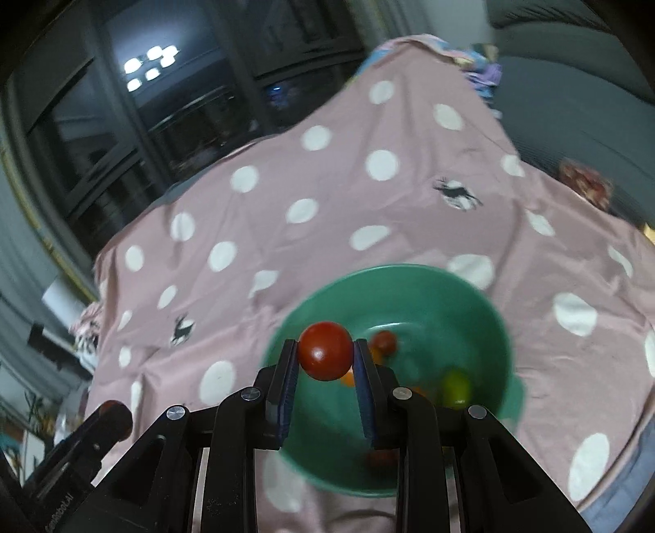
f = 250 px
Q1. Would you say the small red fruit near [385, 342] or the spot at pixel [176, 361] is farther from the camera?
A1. the spot at pixel [176, 361]

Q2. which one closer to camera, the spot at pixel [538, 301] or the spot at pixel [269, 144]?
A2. the spot at pixel [538, 301]

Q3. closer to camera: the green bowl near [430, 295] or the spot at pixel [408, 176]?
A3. the green bowl near [430, 295]

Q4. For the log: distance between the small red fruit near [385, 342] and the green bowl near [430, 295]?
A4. 6.4 cm

